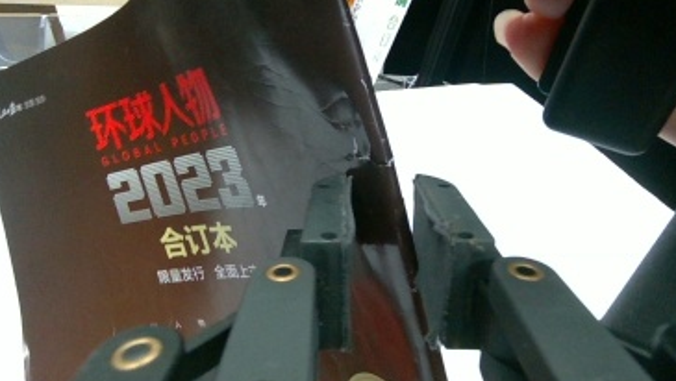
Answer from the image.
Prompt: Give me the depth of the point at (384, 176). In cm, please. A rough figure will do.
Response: Somewhere near 10 cm.

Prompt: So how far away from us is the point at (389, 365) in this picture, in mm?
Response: 107 mm.

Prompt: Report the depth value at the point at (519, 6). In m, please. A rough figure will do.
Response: Approximately 1.30 m.

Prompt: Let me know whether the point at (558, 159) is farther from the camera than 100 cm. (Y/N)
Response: N

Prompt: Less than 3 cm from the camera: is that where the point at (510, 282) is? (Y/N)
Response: N

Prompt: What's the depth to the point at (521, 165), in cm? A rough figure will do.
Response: The depth is 48 cm.

